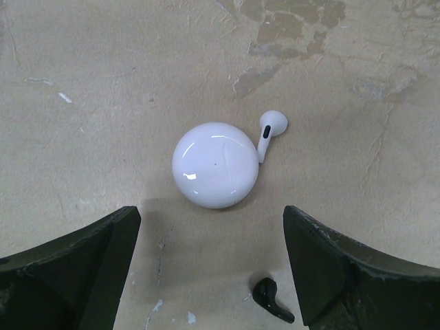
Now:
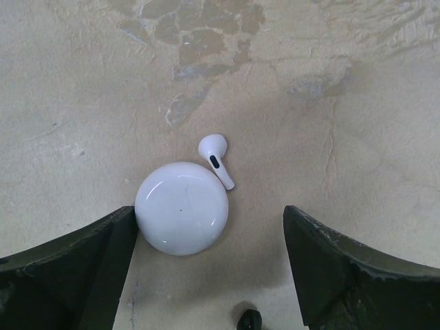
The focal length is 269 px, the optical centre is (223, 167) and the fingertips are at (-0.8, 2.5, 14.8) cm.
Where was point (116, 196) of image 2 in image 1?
[172, 145]
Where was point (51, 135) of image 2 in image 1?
[128, 77]
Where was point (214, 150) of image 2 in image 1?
[273, 126]
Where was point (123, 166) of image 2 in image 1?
[185, 119]
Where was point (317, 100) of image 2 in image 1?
[376, 103]
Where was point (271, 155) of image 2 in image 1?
[321, 143]
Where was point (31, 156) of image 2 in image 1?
[107, 91]
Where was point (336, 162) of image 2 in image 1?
[379, 165]
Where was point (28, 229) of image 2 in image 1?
[89, 156]
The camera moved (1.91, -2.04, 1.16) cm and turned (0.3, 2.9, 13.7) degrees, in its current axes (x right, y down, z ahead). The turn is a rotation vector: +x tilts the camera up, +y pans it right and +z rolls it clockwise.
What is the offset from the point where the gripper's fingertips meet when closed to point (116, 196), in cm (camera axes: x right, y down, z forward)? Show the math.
In image 1: (172, 145)
Lens distortion: small
Corrected for the turn = (172, 145) rotated by (-0.3, -2.9, -13.7) degrees = (154, 161)
Parallax in x = 154 − 116 = 38 px
Pixels from centre = 154 − 223 = -69 px
Depth = (focal length × move right − pixels from centre × move ahead) / parallax = (269 × 1.91 − (-69) × 1.16) / 38 = (513.79 − (-80.04)) / 38 = 593.83 / 38 = 15.6 cm
Right of the camera = (x − centre x) × depth / focal length = (116 − 223) × 15.6 / 269 = -6.2 cm
Down from the camera = (y − centre y) × depth / focal length = (196 − 167) × 15.6 / 269 = 1.7 cm
Offset = (right, down, depth) − fingertips = (-6.2, 1.7, 15.6) − (-0.8, 2.5, 14.8) = (-5.4, -0.8, 0.8) cm
Is that point where the fingertips would close? no
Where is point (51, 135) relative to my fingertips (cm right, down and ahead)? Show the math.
In image 1: (128, 77)
Lens distortion: small
Corrected for the turn = (128, 77) rotated by (-0.3, -2.9, -13.7) degrees = (94, 104)
Parallax in x = 94 − 51 = 43 px
Pixels from centre = 94 − 223 = -129 px
Depth = (focal length × move right − pixels from centre × move ahead) / parallax = (269 × 1.91 − (-129) × 1.16) / 43 = (513.79 − (-149.64)) / 43 = 663.43 / 43 = 15.4 cm
Right of the camera ≈ -10.0 cm
Down from the camera ≈ -1.9 cm
Offset = (right, down, depth) − fingertips = (-10.0, -1.9, 15.4) − (-0.8, 2.5, 14.8) = (-9.2, -4.4, 0.6) cm
Is that point where the fingertips would close? no
